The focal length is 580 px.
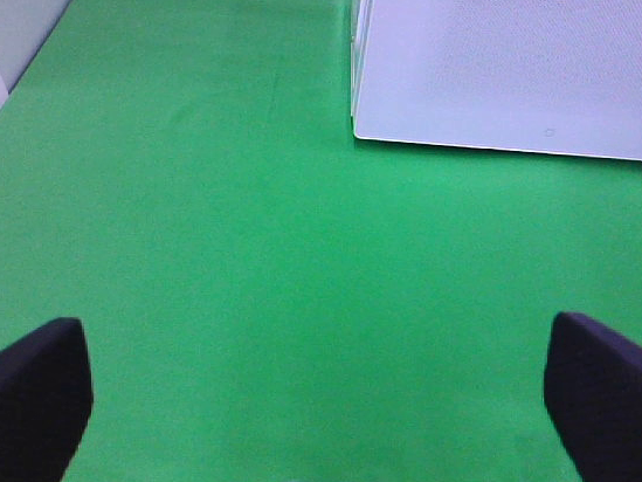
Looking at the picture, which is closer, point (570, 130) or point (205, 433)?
point (205, 433)

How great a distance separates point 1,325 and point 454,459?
30.2 centimetres

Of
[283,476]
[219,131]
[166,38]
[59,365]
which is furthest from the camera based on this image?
[166,38]

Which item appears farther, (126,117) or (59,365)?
(126,117)

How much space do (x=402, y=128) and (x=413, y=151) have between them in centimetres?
3.1

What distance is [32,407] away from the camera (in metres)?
0.10

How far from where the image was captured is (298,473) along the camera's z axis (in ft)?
1.12

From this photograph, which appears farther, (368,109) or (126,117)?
(126,117)

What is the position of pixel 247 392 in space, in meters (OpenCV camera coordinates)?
(-0.046, 0.094, 0.369)

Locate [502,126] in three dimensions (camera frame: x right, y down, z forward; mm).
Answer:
(150, -95, 475)

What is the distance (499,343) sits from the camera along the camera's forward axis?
39.4cm

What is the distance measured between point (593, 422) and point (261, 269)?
33.1cm

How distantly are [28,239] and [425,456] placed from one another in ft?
1.05

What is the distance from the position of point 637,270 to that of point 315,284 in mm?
239

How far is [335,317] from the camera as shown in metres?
0.40

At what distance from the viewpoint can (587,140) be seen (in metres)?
0.48

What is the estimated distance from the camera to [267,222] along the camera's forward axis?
452 millimetres

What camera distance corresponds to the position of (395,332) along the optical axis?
1.300 ft

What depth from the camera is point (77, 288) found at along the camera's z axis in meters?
0.41

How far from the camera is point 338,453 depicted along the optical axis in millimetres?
348

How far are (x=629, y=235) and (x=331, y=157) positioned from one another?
0.802 ft

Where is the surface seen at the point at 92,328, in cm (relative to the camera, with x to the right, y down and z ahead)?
(-15.3, 5.8, 39.3)

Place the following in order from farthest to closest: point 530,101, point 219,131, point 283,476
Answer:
point 219,131 → point 530,101 → point 283,476
